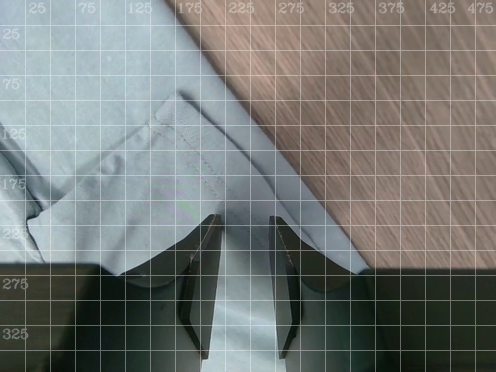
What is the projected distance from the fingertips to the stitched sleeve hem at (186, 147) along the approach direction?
Around 1.2 inches
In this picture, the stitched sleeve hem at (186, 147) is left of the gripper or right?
Left
